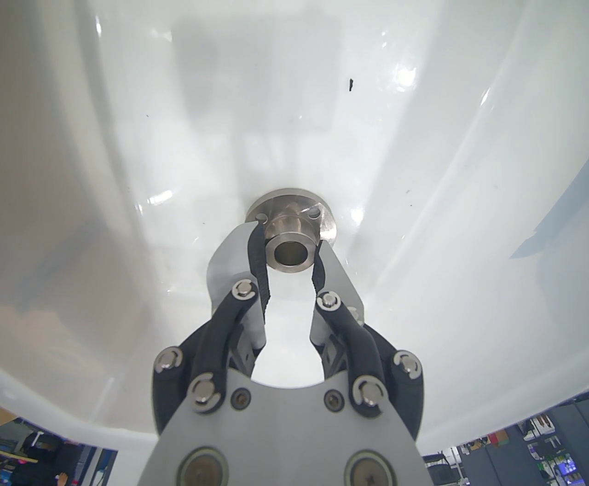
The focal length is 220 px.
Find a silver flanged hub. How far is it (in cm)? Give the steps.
Location: (295, 218)
Edges: (266, 241), (329, 209)
Apparent span = sqrt((329 - 266)^2 + (241 - 209)^2) = 71 px
True span ≈ 4.0 cm
Depth = focal length * true span / apparent span = 220 * 4.0 / 71 = 12.4 cm
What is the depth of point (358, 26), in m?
0.080
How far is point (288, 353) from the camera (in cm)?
24.3
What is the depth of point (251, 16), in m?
0.078
